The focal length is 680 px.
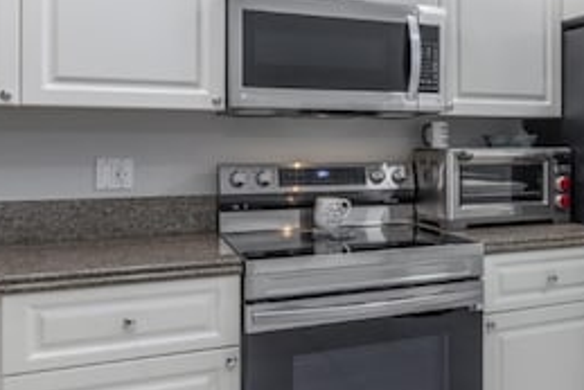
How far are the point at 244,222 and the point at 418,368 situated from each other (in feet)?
2.62

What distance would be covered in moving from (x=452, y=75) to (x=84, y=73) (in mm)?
1222

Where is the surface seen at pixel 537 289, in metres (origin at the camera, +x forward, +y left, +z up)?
(2.25, -0.85, -0.33)

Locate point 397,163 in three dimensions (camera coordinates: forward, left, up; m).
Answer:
(2.62, -0.42, 0.12)

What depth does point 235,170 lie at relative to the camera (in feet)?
8.07

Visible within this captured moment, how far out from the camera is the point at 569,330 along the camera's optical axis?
7.51ft

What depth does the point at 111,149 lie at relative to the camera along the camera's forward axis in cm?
249

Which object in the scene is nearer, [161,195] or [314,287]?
[314,287]

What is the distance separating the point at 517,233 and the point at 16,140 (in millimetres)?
1702

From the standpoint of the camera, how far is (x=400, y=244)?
212 cm

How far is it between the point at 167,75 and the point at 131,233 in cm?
58

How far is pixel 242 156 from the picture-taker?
258 cm

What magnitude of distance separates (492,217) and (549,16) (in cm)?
84

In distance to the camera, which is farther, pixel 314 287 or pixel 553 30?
pixel 553 30

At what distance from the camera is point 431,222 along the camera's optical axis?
249 cm

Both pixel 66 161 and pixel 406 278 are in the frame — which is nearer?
pixel 406 278

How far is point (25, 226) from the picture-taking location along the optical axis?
242 centimetres

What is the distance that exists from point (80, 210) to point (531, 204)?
1.58 meters

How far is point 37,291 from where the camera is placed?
6.09 feet

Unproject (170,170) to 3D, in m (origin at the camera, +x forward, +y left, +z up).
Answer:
(2.53, 0.41, 0.09)

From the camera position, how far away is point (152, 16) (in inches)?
85.9
